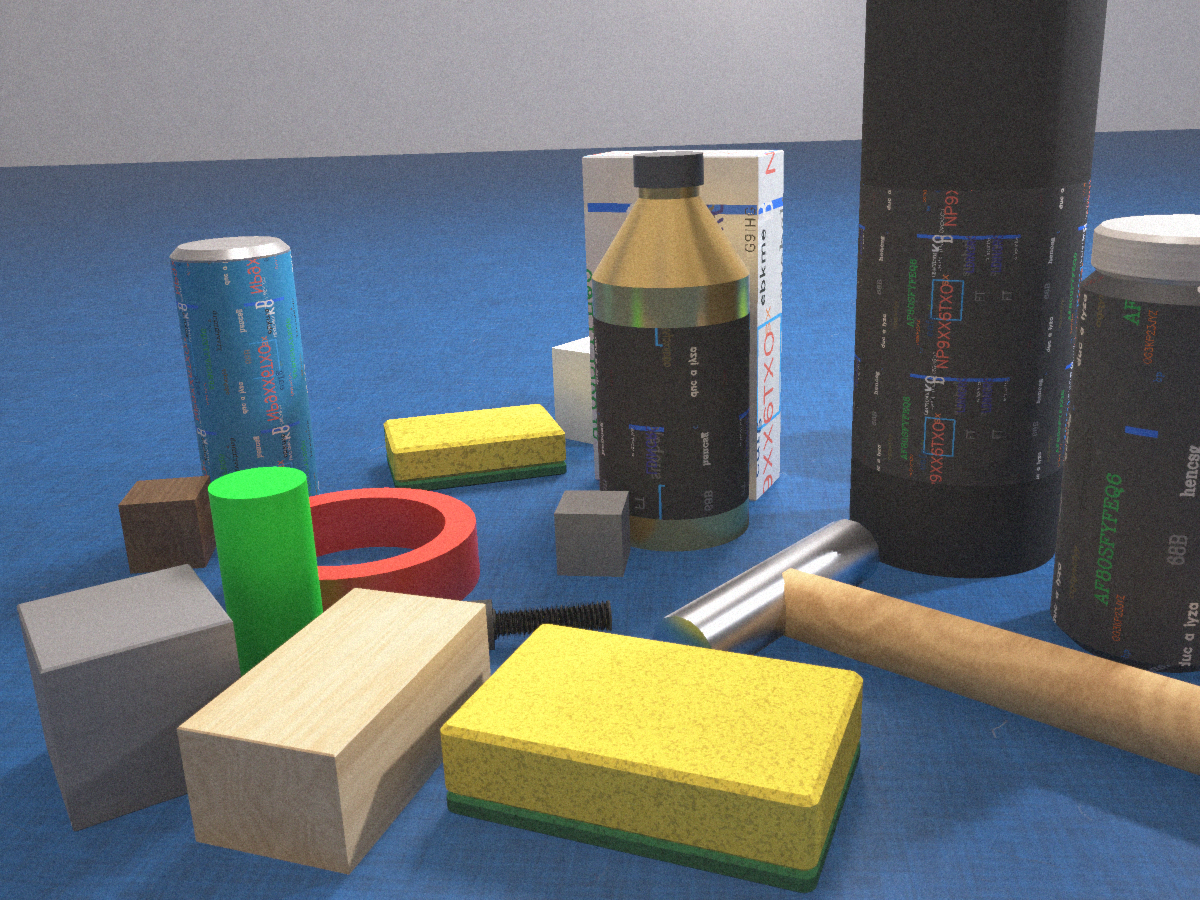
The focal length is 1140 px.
In this picture, how far from the camera is the block at 333,728, in m? No need to be exact. -> 0.31 metres
In this picture, how far from the camera is the bottle at 673,363, in m? No need to be exact. -> 0.48 metres
In this picture, how far from the camera is the cylinder at 265,557, in m? No need to be exact. -> 0.38 metres
In this picture, how far from the camera is the can at 244,355, in m? No need to be exact. -> 0.51 metres
In this picture, how far from the camera is the spot at 1147,293, in m? No need to be exact. -> 0.36 metres
In this picture, how far from the camera is the spot at 477,682, in m? No need to be exact. -> 0.37 metres
Where along the depth axis is the spot at 265,339, counting from the camera, in m? No need to be exact. -> 0.52 metres
Depth of the spot at 764,679 from the viewer, in m? No need to be exact. -> 0.34 metres
